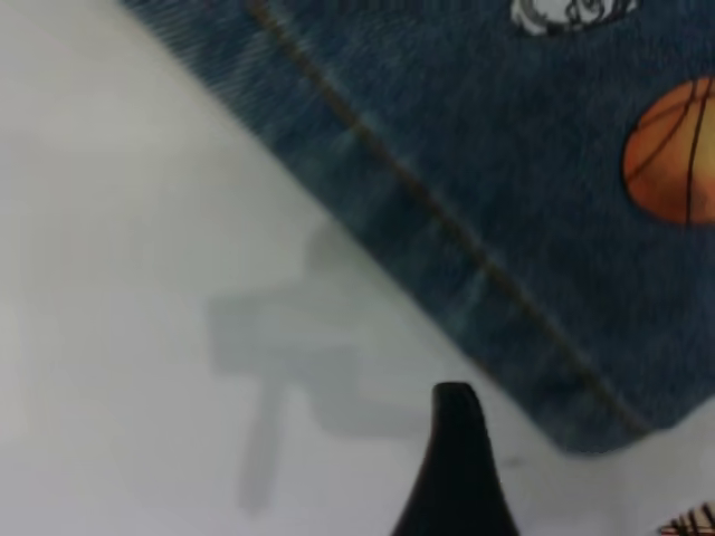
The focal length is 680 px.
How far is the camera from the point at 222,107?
0.16 metres

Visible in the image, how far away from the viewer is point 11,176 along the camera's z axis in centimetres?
18.2

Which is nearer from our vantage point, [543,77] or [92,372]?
[543,77]

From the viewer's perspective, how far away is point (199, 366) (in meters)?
0.19

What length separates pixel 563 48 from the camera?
0.464ft

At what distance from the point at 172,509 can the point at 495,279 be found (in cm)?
12.6

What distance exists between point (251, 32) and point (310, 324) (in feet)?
0.24

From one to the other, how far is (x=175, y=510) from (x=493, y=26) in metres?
0.17

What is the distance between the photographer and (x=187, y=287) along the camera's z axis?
183 millimetres

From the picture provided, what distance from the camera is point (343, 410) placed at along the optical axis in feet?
0.61

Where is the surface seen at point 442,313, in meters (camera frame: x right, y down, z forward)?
(0.019, 0.009, 0.169)

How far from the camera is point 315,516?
0.20 meters

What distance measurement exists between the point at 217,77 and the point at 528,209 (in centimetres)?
7.8

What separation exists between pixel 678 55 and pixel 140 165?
0.411ft

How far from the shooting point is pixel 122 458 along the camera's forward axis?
211mm

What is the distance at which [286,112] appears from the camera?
0.16 meters

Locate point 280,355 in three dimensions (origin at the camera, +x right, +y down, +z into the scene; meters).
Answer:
(-0.023, 0.022, 0.185)

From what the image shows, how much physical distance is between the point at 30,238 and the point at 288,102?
84mm

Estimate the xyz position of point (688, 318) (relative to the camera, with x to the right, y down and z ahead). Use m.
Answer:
(0.075, 0.010, 0.159)
